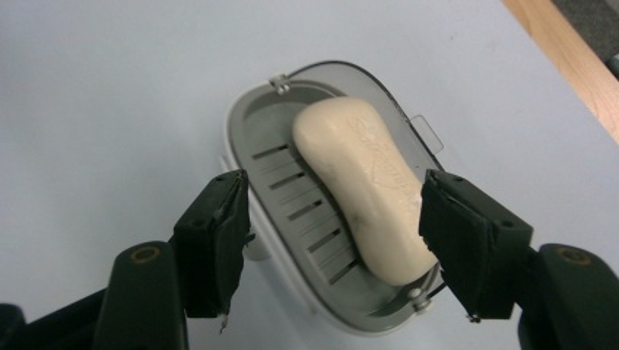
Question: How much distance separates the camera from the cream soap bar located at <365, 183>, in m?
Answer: 0.139 metres

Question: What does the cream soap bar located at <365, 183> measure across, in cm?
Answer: 3.7 centimetres

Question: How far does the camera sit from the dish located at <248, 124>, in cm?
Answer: 15.3 centimetres

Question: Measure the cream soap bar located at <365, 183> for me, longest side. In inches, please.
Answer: 3.6 inches

